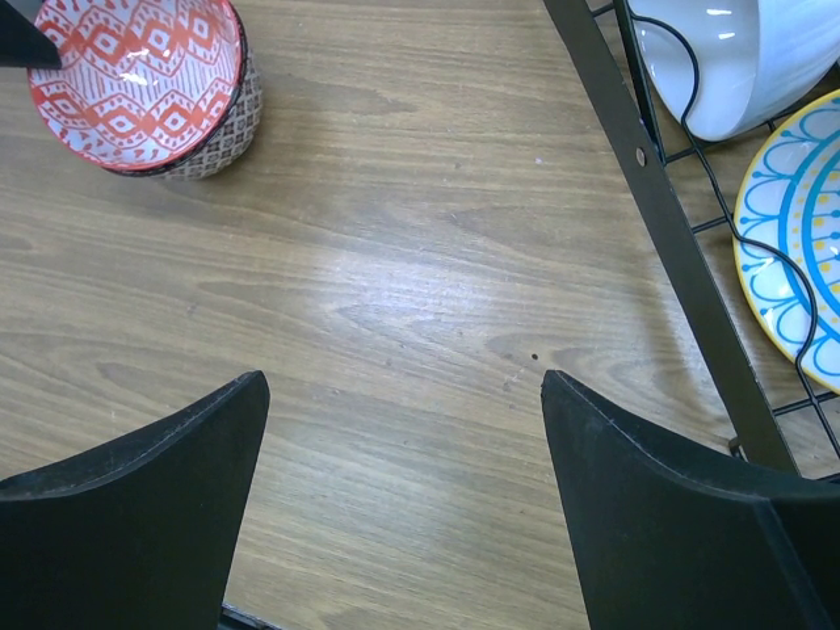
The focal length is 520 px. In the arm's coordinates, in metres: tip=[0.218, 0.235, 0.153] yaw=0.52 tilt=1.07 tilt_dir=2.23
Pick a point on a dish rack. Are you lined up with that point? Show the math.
Dish rack: pixel (628, 118)
Spot straight below the gripper: (478, 398)
Gap right in the picture ≈ 0.078 m
Gap up in the picture ≈ 0.114 m
Picture right, in the arm's axes = (cos(yaw), sin(yaw)) = (cos(0.52), sin(0.52)) = (0.868, 0.497)
Picture up, in the arm's axes = (-sin(yaw), cos(yaw)) = (-0.497, 0.868)
Move = gap right × picture right + gap up × picture up = 0.078 × (0.868, 0.497) + 0.114 × (-0.497, 0.868) = (0.011, 0.138) m
Target = tip + move = (0.218, 0.235) + (0.011, 0.138) = (0.229, 0.373) m
Length of the move = √(0.011² + 0.138²) = 0.138 m
Lined up (within 0.02 m)? 0.138 ≥ 0.02, so no
